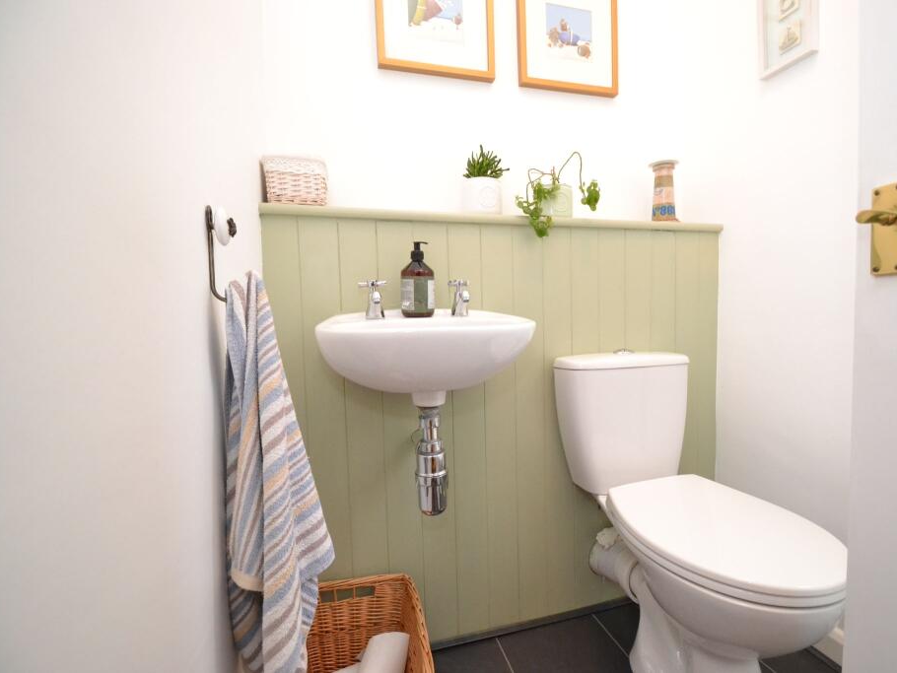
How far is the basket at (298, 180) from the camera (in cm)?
98.2
